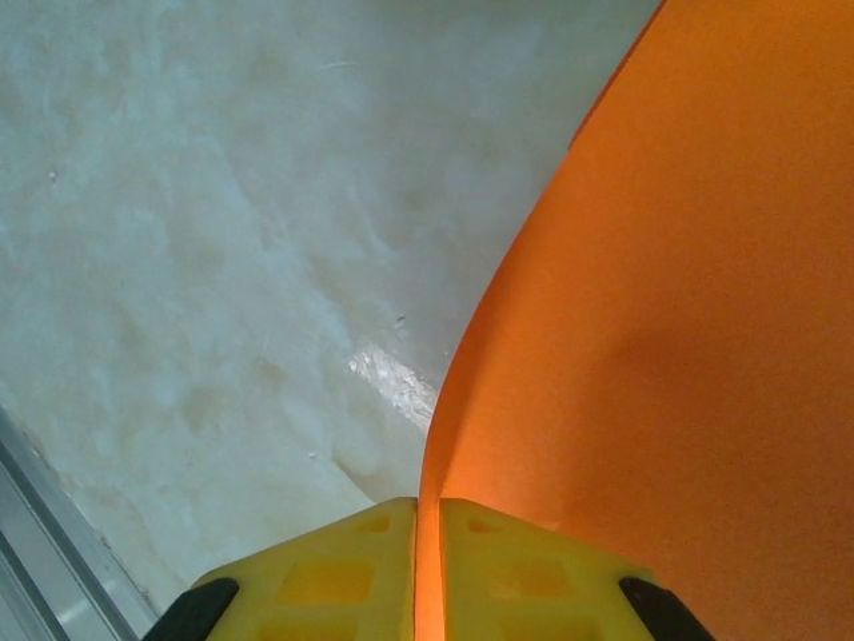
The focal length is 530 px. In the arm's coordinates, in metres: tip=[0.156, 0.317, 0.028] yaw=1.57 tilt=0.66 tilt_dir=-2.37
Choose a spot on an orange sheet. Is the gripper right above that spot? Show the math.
Orange sheet: at (647, 399)
Going straight down, the gripper lands at: (470, 496)
Gap right in the picture ≈ 0.034 m
Gap up in the picture ≈ 0.022 m
Picture right, in the arm's axes = (cos(yaw), sin(yaw)) = (cos(1.57), sin(1.57)) = (0.001, 1.000)
Picture up, in the arm's axes = (-sin(yaw), cos(yaw)) = (-1.000, 0.001)
Move = gap right × picture right + gap up × picture up = 0.034 × (0.001, 1.000) + 0.022 × (-1.000, 0.001) = (-0.022, 0.034) m
Target = tip + move = (0.156, 0.317) + (-0.022, 0.034) = (0.134, 0.351) m
Distance to move = √((-0.022)² + 0.034²) = 0.040 m
Lined up (within 0.02 m)? 0.040 ≥ 0.02, so no
